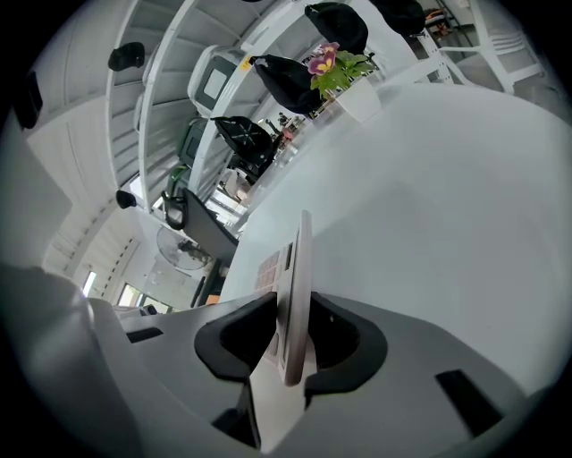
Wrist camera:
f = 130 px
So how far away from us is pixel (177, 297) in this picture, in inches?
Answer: It's roughly 89.7 in from the lens.
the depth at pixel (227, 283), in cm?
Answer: The depth is 36.7 cm.
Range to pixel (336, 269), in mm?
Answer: Roughly 117 mm.
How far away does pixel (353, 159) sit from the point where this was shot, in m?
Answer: Roughly 0.177 m.
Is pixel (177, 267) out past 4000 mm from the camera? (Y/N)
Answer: N
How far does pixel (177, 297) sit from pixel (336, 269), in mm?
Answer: 3647 mm
